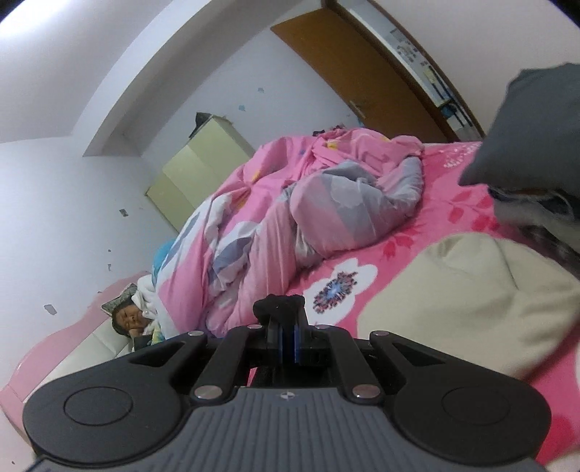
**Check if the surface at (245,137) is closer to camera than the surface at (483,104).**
no

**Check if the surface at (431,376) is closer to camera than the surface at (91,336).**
yes

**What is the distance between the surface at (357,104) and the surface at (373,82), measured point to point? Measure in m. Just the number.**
0.31

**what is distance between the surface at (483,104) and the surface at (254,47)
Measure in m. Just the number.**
2.17

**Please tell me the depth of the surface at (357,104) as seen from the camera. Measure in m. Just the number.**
2.02

